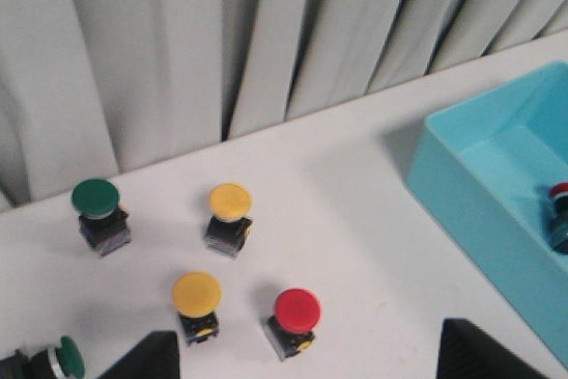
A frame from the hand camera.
Sweeping upward from the bottom border of the picture, would the yellow-capped button @ (197,291) be reached after the green button @ (96,197)? no
Suppose the yellow-capped button @ (197,291) stays put and the red-capped button @ (296,305) is blown away from it. Would the red-capped button @ (296,305) drift to the right in the photo? yes
Which way, right or left in the camera's view, would the yellow-capped button @ (197,291) move if kicked on the side turned toward the red-capped button @ (296,305)? left
Suppose a haze effect is added that grows stronger toward the top of the picture; which of the green button @ (96,197) or the red-capped button @ (296,305) looks hazier? the green button
